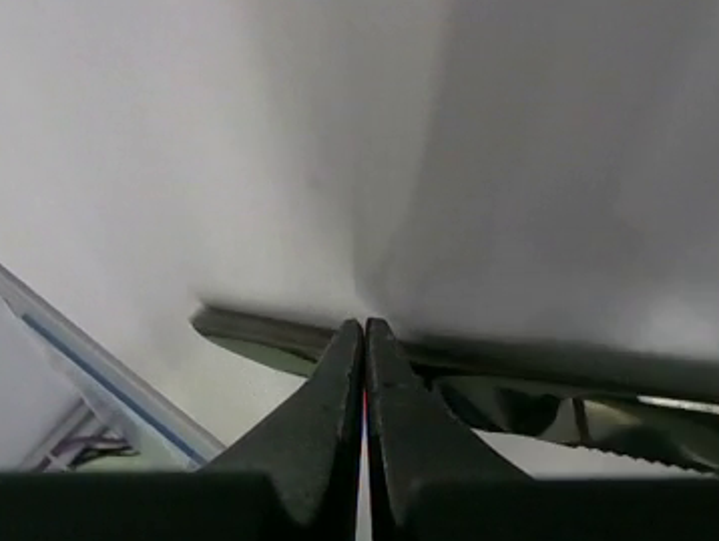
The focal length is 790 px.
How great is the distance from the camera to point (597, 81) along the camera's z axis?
79mm

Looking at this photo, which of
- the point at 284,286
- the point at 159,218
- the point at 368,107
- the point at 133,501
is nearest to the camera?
the point at 133,501

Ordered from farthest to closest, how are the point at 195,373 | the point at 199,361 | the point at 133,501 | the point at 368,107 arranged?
the point at 195,373
the point at 199,361
the point at 368,107
the point at 133,501

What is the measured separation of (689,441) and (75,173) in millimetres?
178

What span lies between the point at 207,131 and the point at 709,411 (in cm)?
9.7

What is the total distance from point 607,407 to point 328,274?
6.6cm

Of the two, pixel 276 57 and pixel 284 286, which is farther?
pixel 284 286

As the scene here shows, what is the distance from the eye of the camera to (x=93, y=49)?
0.15 m

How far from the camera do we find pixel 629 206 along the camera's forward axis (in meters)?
0.09

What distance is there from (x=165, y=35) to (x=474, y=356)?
0.08 m

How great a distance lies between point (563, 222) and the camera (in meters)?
0.10

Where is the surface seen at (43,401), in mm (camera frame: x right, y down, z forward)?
(-271, 111, 678)

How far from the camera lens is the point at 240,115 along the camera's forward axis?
13.3cm

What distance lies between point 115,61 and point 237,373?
0.453ft

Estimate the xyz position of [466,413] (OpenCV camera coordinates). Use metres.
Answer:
(0.019, 0.025, 0.139)

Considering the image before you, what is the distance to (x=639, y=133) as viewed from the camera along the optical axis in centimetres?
8.0

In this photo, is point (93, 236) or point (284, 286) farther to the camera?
point (93, 236)

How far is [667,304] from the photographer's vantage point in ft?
0.32

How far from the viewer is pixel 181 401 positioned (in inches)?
15.07

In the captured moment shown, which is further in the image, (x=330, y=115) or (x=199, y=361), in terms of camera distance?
(x=199, y=361)

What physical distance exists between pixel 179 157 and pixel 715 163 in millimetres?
114

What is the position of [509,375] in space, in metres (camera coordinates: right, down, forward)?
(0.026, 0.018, 0.135)

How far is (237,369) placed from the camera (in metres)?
0.26
